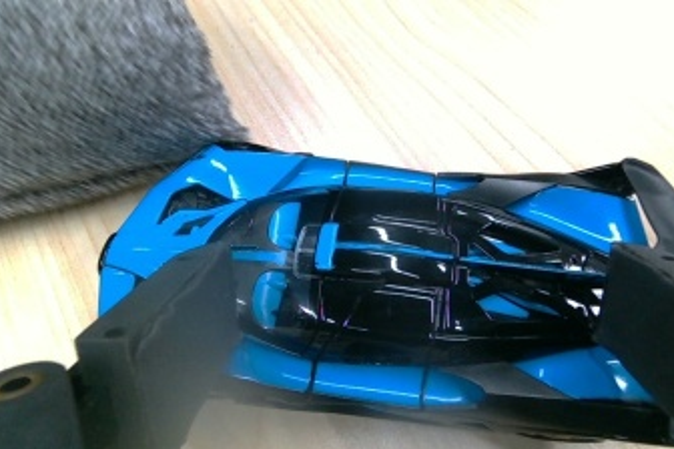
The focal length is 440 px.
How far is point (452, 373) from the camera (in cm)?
9.3
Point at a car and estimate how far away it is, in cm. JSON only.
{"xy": [422, 275], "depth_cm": 9.5}
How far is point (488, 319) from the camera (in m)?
0.094
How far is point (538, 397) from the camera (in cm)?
8.9
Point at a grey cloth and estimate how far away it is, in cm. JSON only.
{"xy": [91, 103], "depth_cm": 11.4}
